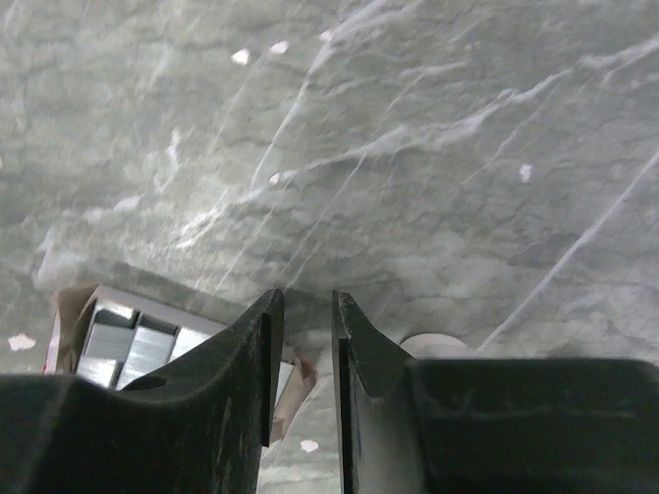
**Question:** How far does the camera sit from pixel (x=178, y=257)? Reply in plain English.
**Answer:** That's 5.7 inches.

**Question:** Let me know whether pixel (x=133, y=107) is farther from the camera than 11 inches.
**Answer:** No

**Question:** Pixel (x=327, y=451) is less than 9.2 inches from camera, true?
**Answer:** Yes

**Question:** Check if pixel (x=321, y=310) is closer to camera than pixel (x=290, y=109).
**Answer:** No

**Question:** depth from camera for pixel (x=3, y=200)
Reply in plain English.
**Answer:** Somewhere near 5.2 inches.

